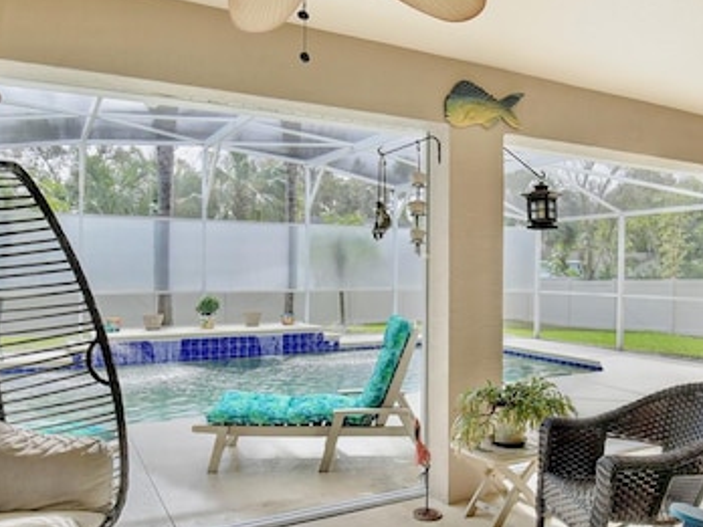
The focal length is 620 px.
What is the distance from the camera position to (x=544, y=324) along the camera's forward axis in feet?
32.5

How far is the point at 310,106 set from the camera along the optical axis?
9.98 ft

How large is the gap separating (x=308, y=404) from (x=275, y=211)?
4.95 meters

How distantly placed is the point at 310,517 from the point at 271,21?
237 cm

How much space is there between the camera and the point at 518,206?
9.50 metres

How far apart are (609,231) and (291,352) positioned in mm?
4910

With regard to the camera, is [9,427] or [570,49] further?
[570,49]

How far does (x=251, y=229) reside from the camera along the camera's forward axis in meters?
8.48

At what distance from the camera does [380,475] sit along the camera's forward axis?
3.80 meters

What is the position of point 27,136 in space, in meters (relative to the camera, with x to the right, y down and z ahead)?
(-3.48, -1.38, 7.05)

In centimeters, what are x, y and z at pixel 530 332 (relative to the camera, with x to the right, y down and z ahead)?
(300, 115, 1020)

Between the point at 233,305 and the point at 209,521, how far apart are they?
525 centimetres

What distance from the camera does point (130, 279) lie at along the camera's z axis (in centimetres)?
770

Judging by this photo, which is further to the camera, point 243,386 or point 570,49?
point 243,386

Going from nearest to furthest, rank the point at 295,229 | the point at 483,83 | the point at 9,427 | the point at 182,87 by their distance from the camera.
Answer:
the point at 9,427
the point at 182,87
the point at 483,83
the point at 295,229

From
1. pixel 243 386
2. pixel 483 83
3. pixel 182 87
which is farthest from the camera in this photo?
pixel 243 386

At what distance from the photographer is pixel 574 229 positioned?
371 inches

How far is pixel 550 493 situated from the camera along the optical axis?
2.50 m

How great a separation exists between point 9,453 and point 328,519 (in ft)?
5.07

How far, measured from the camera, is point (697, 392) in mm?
2659

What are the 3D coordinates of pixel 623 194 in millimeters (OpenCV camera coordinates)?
(3824, -963, 8450)

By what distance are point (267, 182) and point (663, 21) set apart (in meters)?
6.37

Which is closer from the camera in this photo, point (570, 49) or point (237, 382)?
point (570, 49)
